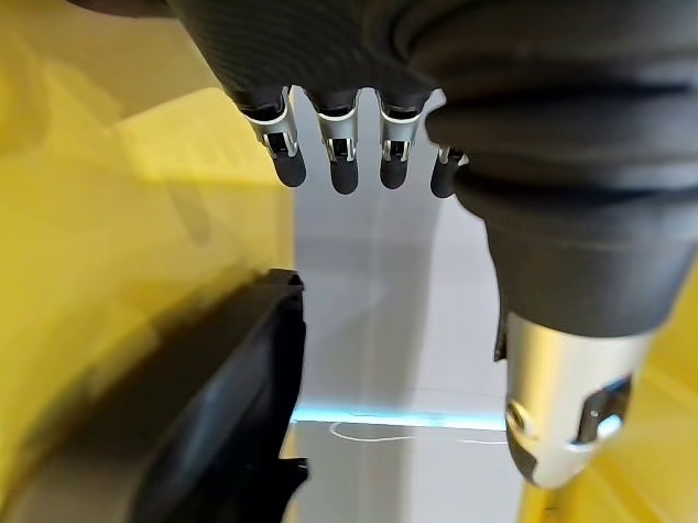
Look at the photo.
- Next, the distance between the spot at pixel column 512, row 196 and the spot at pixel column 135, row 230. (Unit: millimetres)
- Roughly 165mm in a straight line.
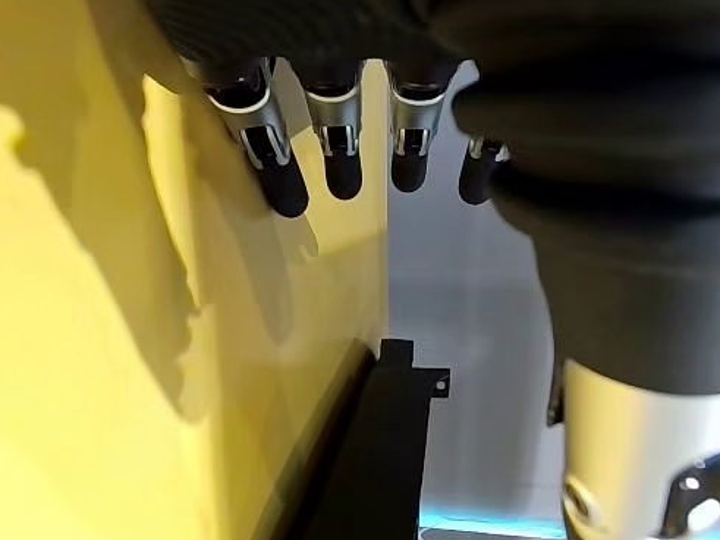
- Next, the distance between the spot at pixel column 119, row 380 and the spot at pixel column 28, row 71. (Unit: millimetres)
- Roughly 59mm in a straight line.
